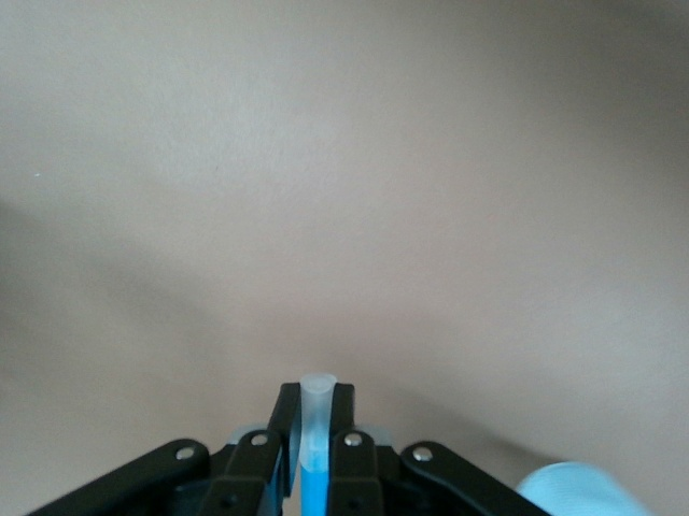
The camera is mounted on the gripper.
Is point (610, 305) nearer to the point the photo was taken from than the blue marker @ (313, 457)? no
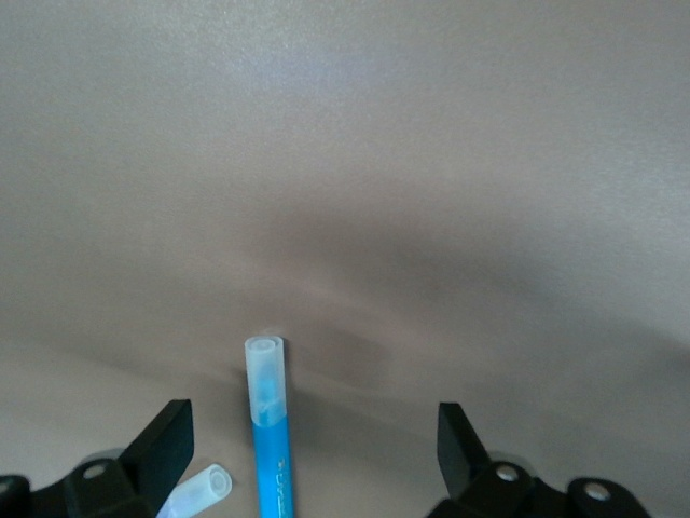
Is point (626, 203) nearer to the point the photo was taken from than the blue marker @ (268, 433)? yes
